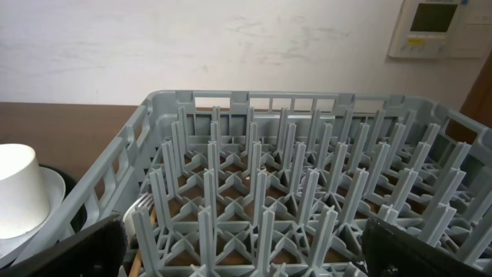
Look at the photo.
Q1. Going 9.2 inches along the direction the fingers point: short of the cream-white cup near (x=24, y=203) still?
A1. No

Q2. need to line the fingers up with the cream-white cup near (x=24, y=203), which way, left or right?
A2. left

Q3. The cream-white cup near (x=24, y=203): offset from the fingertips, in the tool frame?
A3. Left by 8.7 inches, down by 3.6 inches and forward by 4.9 inches

